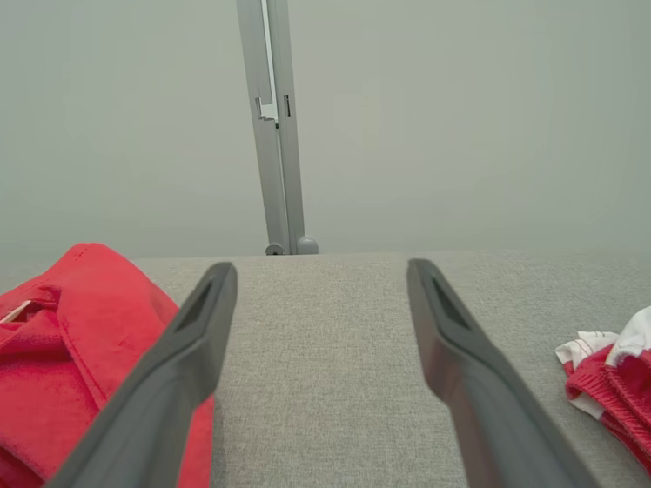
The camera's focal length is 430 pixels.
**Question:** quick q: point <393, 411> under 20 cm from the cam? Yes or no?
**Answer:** no

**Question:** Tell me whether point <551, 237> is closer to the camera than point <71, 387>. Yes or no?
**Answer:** no

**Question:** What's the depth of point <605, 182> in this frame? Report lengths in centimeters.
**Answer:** Point <605, 182> sits about 72.6 cm away.

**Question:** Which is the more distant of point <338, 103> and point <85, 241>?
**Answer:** Point <85, 241> is further.

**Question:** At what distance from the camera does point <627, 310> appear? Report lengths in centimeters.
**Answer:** It's roughly 36.9 cm from the lens.

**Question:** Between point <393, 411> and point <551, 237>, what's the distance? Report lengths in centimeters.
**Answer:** I'd say 62.4 cm.

